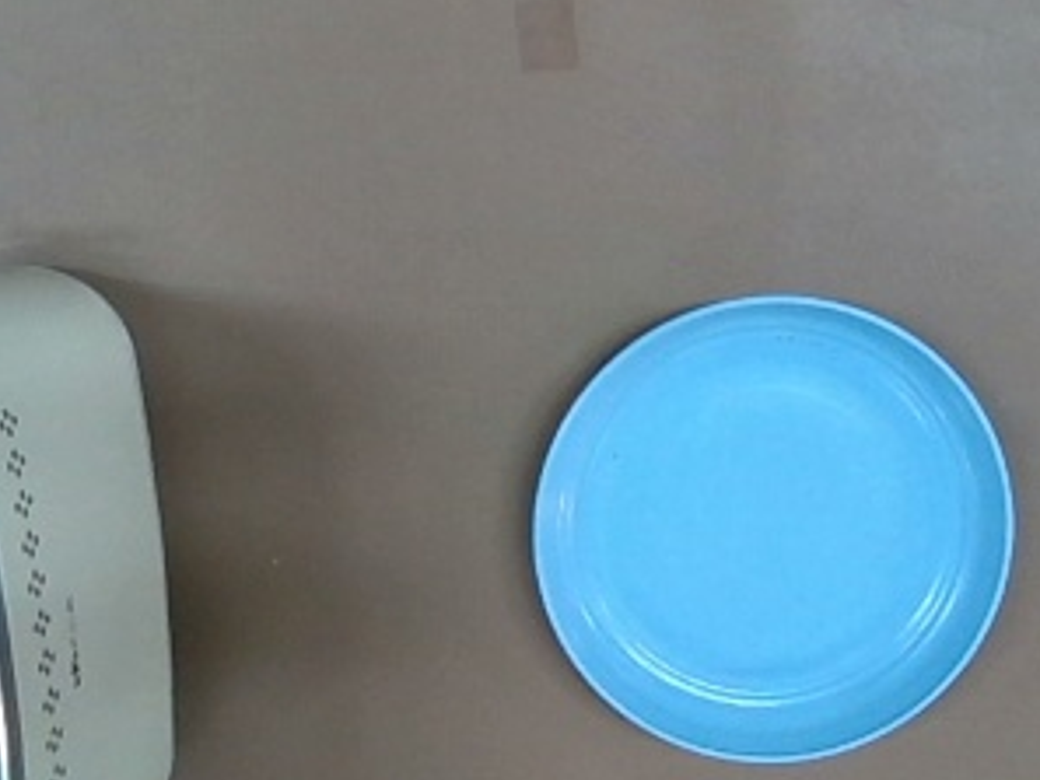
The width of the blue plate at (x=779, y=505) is 199 millimeters.
